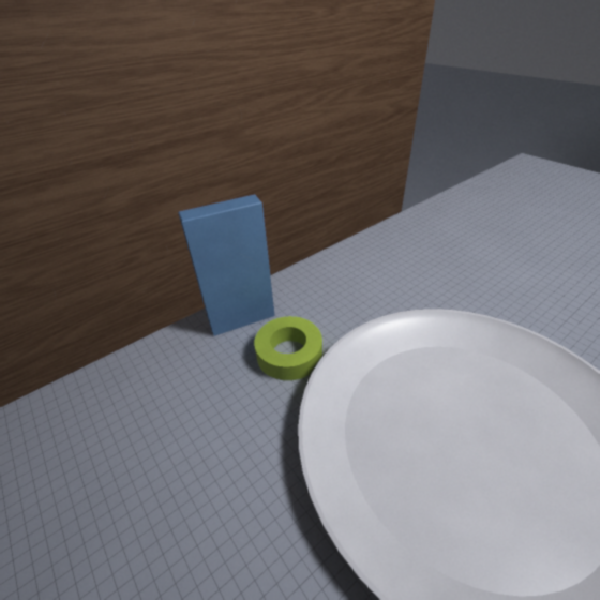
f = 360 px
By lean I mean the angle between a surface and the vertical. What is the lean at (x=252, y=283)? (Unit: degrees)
Approx. 0°
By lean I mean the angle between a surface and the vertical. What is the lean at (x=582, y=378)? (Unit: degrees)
Approx. 63°
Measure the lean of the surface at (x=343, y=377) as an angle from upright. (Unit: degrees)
Approx. 67°
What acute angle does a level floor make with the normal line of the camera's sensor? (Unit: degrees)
Approx. 41°
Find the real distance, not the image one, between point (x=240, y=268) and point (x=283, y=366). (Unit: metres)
Approx. 0.09 meters
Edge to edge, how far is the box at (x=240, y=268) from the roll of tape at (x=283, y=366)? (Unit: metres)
Approx. 0.02 meters
